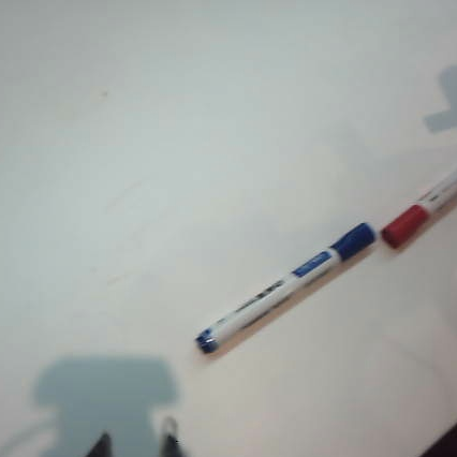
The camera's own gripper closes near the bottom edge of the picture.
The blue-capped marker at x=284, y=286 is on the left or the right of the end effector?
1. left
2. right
2.
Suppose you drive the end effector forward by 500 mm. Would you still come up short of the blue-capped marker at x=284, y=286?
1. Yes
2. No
2.
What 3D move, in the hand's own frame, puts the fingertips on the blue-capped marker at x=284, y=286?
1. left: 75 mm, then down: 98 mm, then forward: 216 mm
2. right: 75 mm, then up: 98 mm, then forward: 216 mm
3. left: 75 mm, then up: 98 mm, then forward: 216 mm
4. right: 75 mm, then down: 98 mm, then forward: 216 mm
4.
